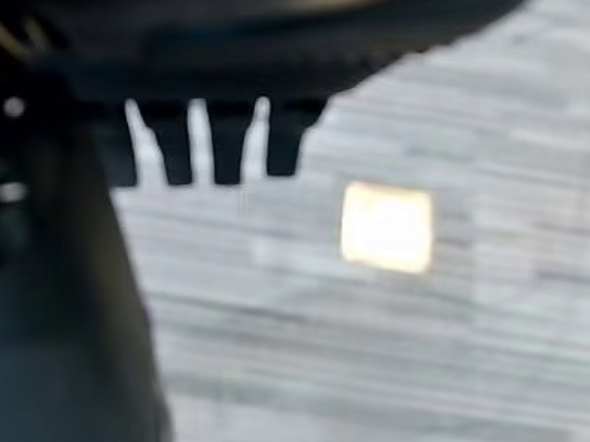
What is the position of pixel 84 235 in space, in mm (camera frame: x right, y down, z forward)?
(-32, 2, 64)

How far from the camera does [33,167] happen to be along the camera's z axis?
0.054 metres

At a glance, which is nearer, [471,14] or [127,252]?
[471,14]

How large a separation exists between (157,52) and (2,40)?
1.8 cm

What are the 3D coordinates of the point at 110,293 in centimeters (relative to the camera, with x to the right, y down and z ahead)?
(-3.1, 1.2, 7.2)

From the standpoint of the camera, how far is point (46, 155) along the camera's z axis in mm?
56

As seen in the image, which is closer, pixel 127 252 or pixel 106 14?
pixel 106 14

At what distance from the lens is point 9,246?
0.053m

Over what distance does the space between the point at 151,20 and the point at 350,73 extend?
0.037 meters

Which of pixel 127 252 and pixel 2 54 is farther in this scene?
pixel 127 252

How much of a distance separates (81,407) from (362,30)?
2.86 inches

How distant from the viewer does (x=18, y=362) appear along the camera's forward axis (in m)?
0.062

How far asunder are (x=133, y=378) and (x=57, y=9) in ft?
0.214

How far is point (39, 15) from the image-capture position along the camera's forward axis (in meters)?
0.047

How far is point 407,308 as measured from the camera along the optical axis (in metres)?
0.732

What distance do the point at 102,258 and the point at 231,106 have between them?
0.045 meters

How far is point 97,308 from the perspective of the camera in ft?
0.228

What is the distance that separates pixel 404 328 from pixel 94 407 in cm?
69.2

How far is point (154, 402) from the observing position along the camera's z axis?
0.304 feet

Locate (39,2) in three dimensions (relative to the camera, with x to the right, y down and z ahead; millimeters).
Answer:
(-28, -24, 45)

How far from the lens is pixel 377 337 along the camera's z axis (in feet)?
2.356
